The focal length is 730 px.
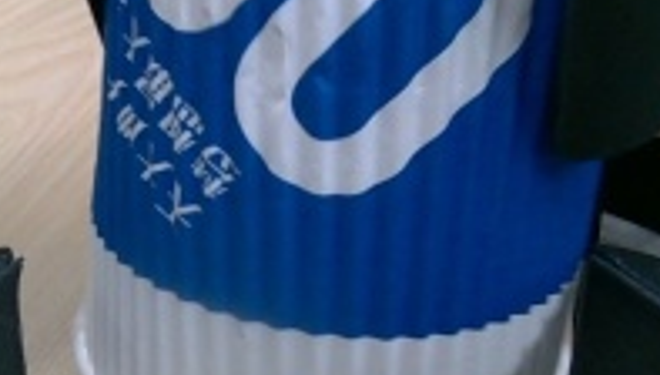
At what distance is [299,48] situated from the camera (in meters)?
0.07

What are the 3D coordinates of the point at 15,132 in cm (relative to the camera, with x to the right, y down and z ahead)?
(-12.4, -2.2, 27.3)

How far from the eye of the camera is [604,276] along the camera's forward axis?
3.25 inches

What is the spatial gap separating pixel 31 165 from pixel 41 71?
69mm

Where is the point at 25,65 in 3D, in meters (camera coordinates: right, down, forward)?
(-0.136, -0.055, 0.312)

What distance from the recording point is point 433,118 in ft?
0.23

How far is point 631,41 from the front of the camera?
0.250 feet

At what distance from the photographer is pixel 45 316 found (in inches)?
8.21

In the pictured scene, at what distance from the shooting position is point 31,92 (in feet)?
0.97

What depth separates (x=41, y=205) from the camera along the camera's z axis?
0.25 m

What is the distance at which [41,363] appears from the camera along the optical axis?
0.20m

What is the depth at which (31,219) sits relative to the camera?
23.9 cm

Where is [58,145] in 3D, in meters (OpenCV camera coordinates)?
(-0.107, -0.017, 0.275)
